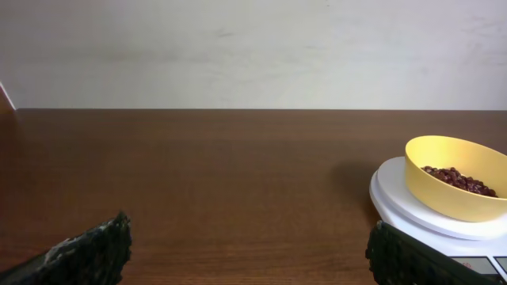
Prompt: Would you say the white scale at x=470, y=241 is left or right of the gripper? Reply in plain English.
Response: With respect to the fingers, the white scale at x=470, y=241 is located on the right.

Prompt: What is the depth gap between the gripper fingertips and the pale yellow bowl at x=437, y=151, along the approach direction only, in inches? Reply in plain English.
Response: Moving straight along its axis, the tool tip reaches the level of the pale yellow bowl at x=437, y=151 after 9.0 in.

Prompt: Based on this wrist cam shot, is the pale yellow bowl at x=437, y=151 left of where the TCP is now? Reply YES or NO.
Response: NO.

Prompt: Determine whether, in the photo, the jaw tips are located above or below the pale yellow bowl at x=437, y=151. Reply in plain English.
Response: The jaw tips appear below the pale yellow bowl at x=437, y=151 in the photo.

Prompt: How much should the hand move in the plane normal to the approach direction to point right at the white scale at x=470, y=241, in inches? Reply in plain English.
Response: In the gripper's frame, pointing the fingers straight at the white scale at x=470, y=241 calls for a shift of 8.9 in right and 5.4 in down.

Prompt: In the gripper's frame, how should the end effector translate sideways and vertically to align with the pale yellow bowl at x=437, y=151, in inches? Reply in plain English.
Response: To line the gripper up with the pale yellow bowl at x=437, y=151 in its own frame, it should move 9.6 in right and 3.4 in down.

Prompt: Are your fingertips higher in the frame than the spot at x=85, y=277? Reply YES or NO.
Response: YES.

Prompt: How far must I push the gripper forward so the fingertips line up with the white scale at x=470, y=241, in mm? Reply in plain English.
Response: The approach-axis offset between the TCP and the white scale at x=470, y=241 is 123 mm.

